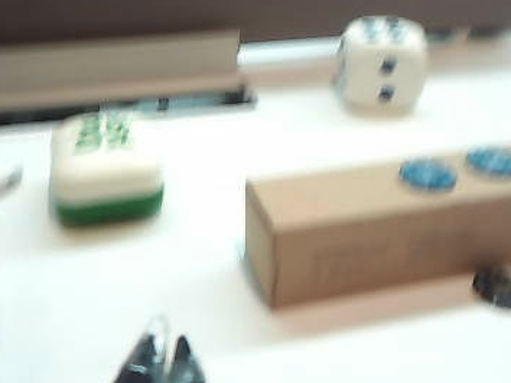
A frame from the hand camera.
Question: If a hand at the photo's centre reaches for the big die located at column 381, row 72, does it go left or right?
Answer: right

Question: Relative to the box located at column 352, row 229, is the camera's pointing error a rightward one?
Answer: no

